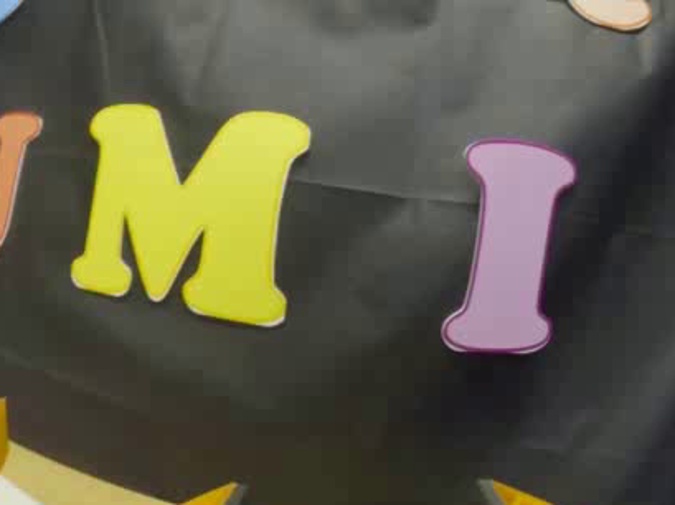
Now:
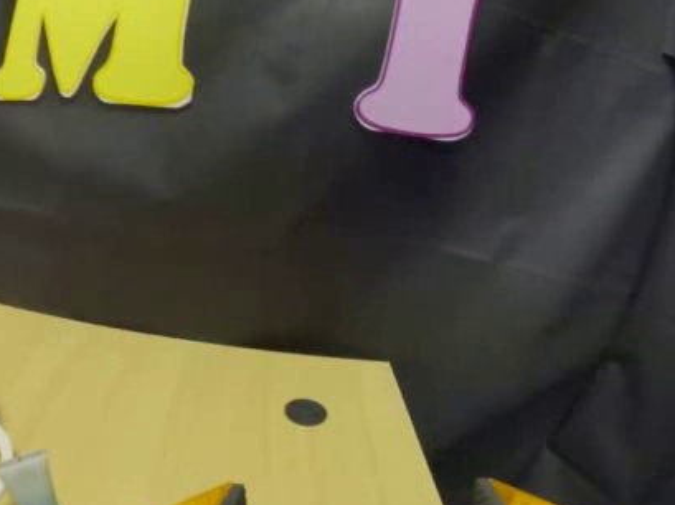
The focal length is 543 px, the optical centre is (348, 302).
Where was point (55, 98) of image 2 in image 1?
[142, 299]
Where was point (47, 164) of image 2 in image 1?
[133, 356]
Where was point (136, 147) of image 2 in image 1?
[227, 355]
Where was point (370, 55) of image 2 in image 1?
[455, 279]
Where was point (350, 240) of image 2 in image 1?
[434, 442]
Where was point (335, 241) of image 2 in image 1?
[420, 444]
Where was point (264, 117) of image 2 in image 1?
[353, 333]
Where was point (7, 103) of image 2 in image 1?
[90, 292]
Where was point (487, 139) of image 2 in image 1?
[562, 341]
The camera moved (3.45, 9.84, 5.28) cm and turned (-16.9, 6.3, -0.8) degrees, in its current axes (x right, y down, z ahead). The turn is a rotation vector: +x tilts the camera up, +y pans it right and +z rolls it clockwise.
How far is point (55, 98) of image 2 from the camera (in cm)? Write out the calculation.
In image 1: (142, 299)
Lens distortion: too large to triangulate
Depth ≈ 62.3 cm
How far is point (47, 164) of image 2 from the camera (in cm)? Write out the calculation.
In image 1: (133, 356)
Lens distortion: too large to triangulate
Depth ≈ 65.6 cm
